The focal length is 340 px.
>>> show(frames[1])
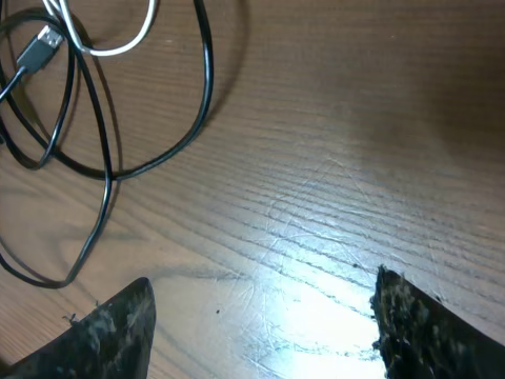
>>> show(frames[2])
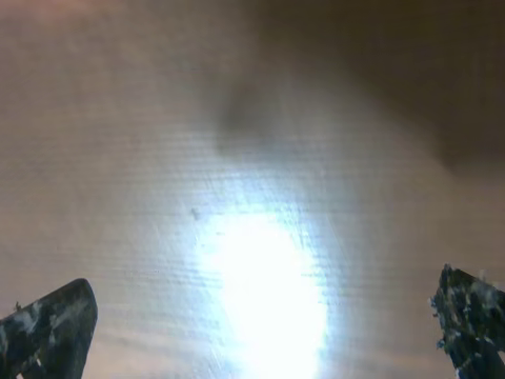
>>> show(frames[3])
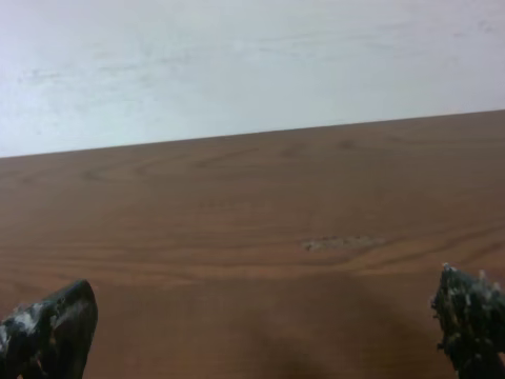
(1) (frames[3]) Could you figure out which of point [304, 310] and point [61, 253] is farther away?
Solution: point [61, 253]
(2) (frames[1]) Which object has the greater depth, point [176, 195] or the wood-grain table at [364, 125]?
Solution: point [176, 195]
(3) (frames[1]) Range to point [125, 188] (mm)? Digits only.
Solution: 234
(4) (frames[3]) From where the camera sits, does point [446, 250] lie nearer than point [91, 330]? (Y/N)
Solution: N.
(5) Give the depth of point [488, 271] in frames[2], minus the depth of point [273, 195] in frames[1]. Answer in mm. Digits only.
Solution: -41
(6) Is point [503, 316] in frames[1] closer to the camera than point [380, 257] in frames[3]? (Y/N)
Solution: Y.
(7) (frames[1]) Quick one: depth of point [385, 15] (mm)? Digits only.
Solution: 148
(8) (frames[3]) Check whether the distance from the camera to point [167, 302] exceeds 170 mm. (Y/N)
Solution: Y.
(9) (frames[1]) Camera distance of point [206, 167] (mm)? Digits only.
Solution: 201
